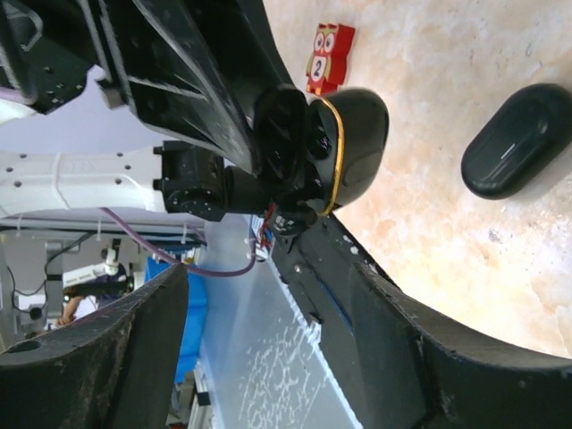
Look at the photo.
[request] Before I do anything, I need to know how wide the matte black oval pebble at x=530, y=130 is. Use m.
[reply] About 0.036 m, judging by the image.
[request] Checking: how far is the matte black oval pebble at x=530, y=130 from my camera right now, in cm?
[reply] About 18.8 cm.
